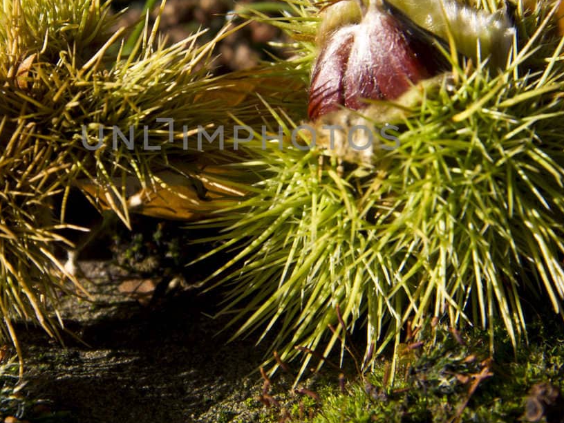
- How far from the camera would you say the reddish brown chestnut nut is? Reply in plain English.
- Looking through the camera, the reddish brown chestnut nut is about 189 millimetres away.
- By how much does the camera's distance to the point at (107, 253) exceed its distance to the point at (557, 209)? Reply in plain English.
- Subtracting the depth of the point at (557, 209) from that of the point at (107, 253) gives 37 millimetres.
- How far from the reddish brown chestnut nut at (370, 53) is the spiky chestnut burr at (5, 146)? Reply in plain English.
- The distance from the spiky chestnut burr at (5, 146) to the reddish brown chestnut nut at (370, 53) is 61 millimetres.
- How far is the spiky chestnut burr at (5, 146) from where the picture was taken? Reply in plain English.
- The camera is separated from the spiky chestnut burr at (5, 146) by 192 millimetres.
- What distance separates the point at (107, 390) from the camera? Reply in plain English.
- Measured from the camera, the point at (107, 390) is 208 millimetres away.
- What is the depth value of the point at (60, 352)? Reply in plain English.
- The point at (60, 352) appears at a camera distance of 213 millimetres.
